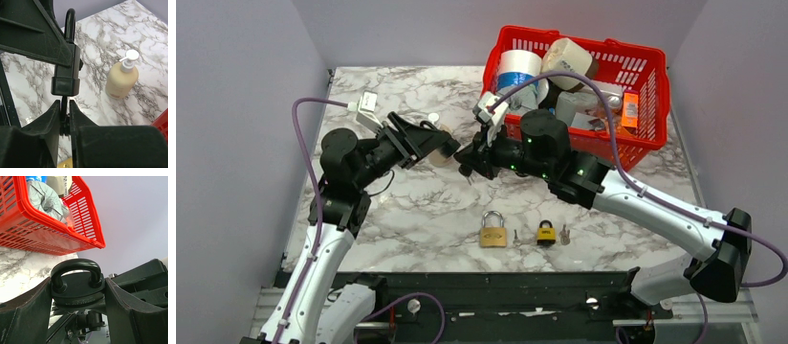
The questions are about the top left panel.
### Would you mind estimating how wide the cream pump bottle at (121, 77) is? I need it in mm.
74 mm.

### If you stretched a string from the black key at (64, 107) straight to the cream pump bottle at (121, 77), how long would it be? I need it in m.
0.266 m.

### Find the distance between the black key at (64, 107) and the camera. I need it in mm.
134 mm.

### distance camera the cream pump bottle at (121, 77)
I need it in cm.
35.8 cm.

